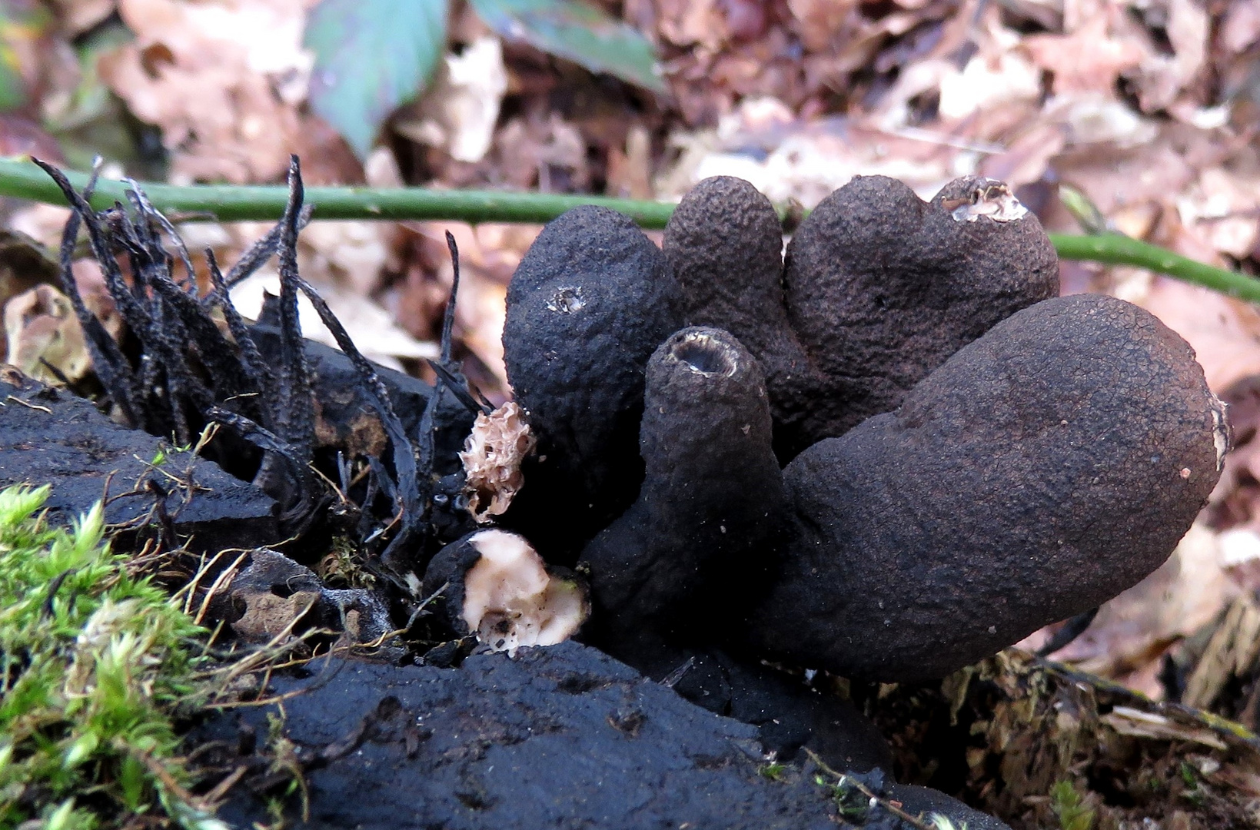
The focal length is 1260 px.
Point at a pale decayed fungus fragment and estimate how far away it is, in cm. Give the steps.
Pixel: (506, 592)
Edges: (430, 563), (583, 622)
Size in the image = sqrt((583 - 430)^2 + (622 - 563)^2) = 164 px
Real size ≈ 1.7 cm
Depth = focal length * real size / size in the image = 1260 * 1.7 / 164 = 13.1 cm
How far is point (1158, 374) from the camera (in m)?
0.113
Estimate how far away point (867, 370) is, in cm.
13.8
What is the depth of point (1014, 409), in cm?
11.7
